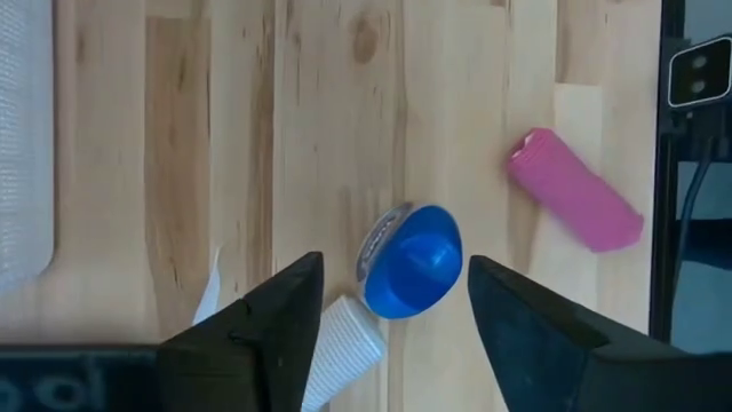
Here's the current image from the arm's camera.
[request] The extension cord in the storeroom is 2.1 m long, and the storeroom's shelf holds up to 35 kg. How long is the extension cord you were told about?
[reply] 2.1 m
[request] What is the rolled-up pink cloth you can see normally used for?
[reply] A cloth like that is normally used for wiping or drying things.
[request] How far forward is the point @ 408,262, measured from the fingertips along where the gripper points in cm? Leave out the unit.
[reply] 7.6
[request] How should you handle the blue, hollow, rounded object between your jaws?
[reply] Grip its sides gently, without squeezing.
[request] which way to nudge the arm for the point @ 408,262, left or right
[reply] right
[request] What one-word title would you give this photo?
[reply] Tabletop
